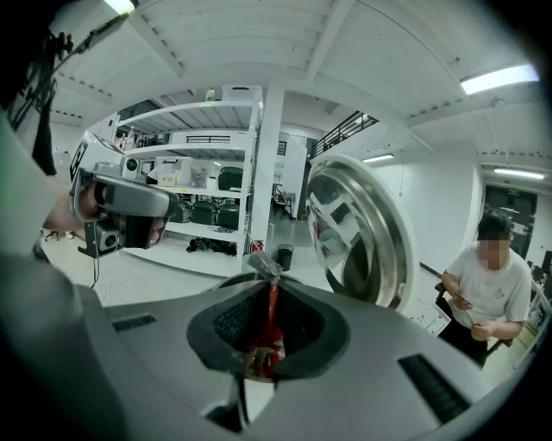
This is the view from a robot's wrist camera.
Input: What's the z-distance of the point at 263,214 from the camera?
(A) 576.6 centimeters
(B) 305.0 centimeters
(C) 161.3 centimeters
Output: C
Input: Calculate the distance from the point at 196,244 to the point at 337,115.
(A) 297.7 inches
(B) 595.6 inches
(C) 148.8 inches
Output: A
